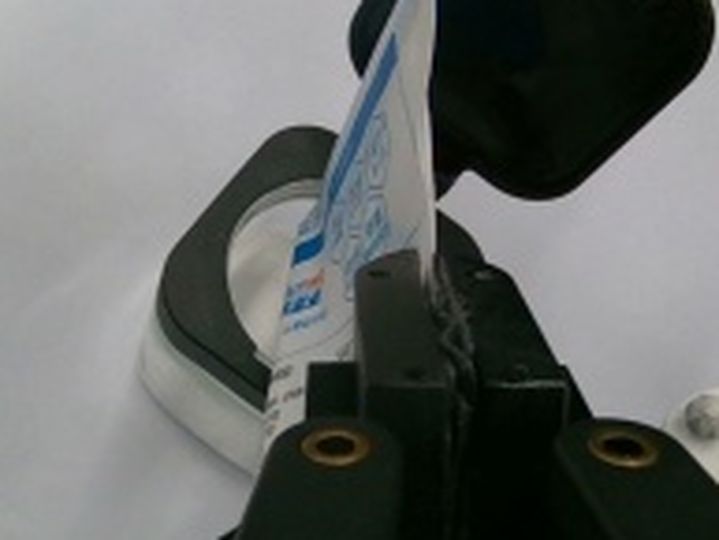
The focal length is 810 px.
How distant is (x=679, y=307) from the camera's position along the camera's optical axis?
0.349 m

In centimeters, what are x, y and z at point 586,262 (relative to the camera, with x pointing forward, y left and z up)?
(34.1, -9.5, 0.3)

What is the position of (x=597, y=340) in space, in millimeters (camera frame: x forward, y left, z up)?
(327, -96, -29)

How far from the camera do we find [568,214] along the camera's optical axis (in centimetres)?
34.8

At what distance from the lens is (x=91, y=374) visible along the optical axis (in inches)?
10.11

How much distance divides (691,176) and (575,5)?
0.226 meters

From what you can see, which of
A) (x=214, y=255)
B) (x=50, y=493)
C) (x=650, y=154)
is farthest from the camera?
(x=650, y=154)

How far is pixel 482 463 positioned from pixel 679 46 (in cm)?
12.9

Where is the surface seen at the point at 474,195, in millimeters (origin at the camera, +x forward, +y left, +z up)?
(336, -47, 30)

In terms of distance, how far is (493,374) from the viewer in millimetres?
86

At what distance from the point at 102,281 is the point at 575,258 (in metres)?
0.190

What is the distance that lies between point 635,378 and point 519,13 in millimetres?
187

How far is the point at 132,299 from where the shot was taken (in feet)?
0.889

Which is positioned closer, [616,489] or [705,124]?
[616,489]

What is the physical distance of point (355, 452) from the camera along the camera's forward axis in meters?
0.076

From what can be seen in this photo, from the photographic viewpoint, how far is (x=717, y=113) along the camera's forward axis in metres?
0.404

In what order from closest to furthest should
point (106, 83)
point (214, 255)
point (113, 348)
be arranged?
1. point (214, 255)
2. point (113, 348)
3. point (106, 83)

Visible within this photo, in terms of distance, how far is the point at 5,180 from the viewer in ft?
0.894

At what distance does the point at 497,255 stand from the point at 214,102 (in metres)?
0.127

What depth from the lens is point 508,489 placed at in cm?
8.5

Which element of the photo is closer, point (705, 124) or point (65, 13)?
point (65, 13)

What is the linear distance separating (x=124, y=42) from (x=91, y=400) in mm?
139

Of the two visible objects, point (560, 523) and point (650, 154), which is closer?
point (560, 523)
